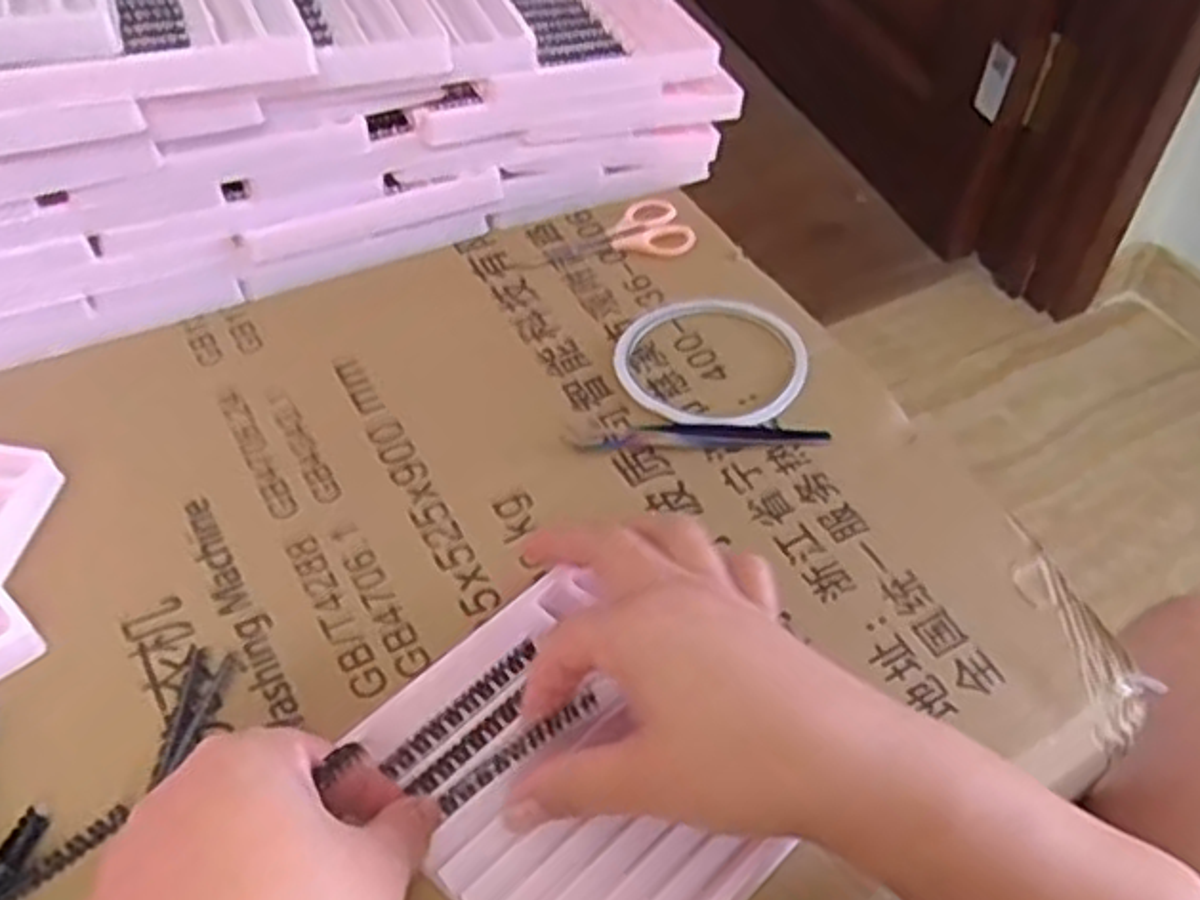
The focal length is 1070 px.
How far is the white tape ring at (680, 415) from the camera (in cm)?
52.1
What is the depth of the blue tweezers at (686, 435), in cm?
49.8
